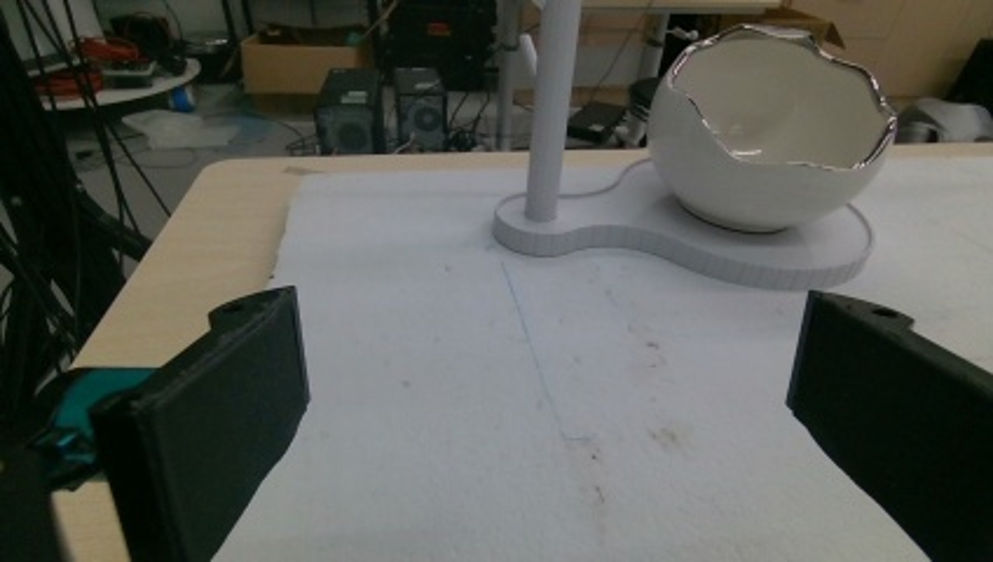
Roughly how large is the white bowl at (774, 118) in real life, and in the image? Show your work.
Physical size ~ 12.7 cm
Edges: (669, 73), (858, 191)
Size in pixels = sqrt((858 - 669)**2 + (191 - 73)**2) = 223 px
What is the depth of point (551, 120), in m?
0.28
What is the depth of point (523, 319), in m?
0.27
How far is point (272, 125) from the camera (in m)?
2.23
